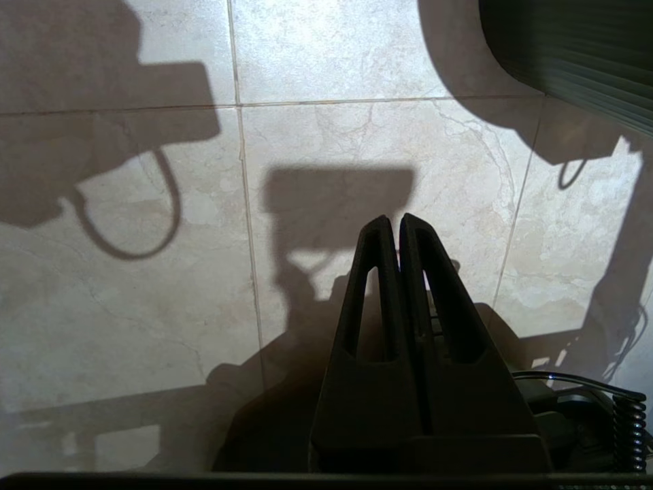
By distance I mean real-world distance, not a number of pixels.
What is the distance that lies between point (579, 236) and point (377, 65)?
34.7cm

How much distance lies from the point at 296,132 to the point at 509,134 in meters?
0.214

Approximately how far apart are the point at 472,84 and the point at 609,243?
1.045ft

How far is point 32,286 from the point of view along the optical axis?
0.401 meters

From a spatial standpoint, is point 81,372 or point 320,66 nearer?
point 320,66

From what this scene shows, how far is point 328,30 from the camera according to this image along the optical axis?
0.345 meters

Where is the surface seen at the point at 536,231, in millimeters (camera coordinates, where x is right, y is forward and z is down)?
(248, 506, -16)

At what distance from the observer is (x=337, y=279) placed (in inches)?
18.60

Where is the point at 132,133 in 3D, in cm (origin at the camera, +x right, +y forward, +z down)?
(-14.9, 35.3, -8.6)

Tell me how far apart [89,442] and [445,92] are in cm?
52.9

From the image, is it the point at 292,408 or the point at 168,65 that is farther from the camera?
the point at 292,408

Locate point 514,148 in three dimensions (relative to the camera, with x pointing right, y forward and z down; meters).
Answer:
(0.193, 0.440, -0.098)

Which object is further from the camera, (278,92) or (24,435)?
(24,435)

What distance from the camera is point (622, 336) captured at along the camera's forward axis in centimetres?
66.9

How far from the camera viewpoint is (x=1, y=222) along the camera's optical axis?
0.367m

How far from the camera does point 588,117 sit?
17.47 inches

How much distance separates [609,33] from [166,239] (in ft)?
1.196

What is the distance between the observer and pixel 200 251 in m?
0.418

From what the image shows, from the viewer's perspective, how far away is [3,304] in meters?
0.404

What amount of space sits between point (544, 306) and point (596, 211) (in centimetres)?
14.6

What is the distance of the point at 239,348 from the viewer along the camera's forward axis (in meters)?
0.488
